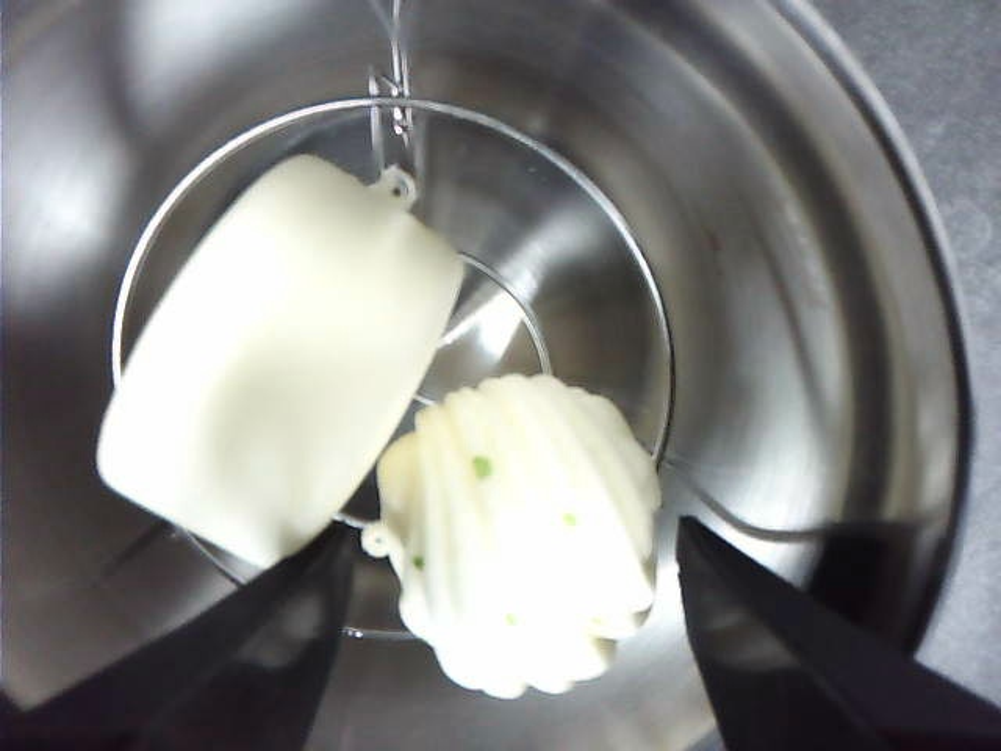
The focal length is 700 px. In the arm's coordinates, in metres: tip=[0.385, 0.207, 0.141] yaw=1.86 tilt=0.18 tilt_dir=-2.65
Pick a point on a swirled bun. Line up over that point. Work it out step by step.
Swirled bun: at (526, 532)
Spot straight below the gripper: (518, 542)
Offset right in the picture ≈ 0.001 m
Offset up in the picture ≈ 0.006 m
Picture right, in the arm's axes = (cos(yaw), sin(yaw)) = (cos(1.86), sin(1.86)) = (-0.285, 0.958)
Picture up, in the arm's axes = (-sin(yaw), cos(yaw)) = (-0.958, -0.285)
Move = offset right * picture right + offset up * picture up = 0.001 * (-0.285, 0.958) + 0.006 * (-0.958, -0.285) = (-0.006, -0.001) m
Target = tip + move = (0.385, 0.207) + (-0.006, -0.001) = (0.379, 0.206) m
Distance to move = sqrt((-0.006)^2 + (-0.001)^2) = 0.006 m
Lined up to begin with (within 0.02 m)? 0.006 < 0.02, so yes
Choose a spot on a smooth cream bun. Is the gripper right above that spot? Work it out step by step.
Smooth cream bun: at (274, 399)
Spot straight below the gripper: (518, 542)
Offset right in the picture ≈ -0.035 m
Offset up in the picture ≈ 0.030 m
Picture right, in the arm's axes = (cos(yaw), sin(yaw)) = (cos(1.86), sin(1.86)) = (-0.285, 0.958)
Picture up, in the arm's axes = (-sin(yaw), cos(yaw)) = (-0.958, -0.285)
Move = offset right * picture right + offset up * picture up = -0.035 * (-0.285, 0.958) + 0.030 * (-0.958, -0.285) = (-0.019, -0.042) m
Target = tip + move = (0.385, 0.207) + (-0.019, -0.042) = (0.366, 0.165) m
Distance to move = sqrt((-0.019)^2 + (-0.042)^2) = 0.046 m
Lined up (within 0.02 m)? 0.046 >= 0.02, so no
